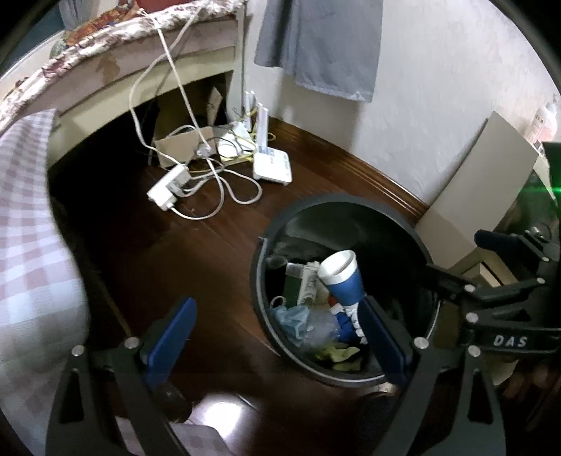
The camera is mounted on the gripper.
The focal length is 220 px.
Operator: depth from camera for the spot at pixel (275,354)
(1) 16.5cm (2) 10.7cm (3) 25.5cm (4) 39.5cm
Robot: 4
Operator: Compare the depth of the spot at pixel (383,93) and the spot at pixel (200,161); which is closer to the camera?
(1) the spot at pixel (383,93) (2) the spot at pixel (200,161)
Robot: 1
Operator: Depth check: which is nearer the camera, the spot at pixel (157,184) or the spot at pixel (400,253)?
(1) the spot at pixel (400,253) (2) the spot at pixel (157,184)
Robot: 1
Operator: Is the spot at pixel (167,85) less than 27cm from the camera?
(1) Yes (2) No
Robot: 2
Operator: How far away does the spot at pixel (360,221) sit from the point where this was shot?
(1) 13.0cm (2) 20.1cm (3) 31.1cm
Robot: 3
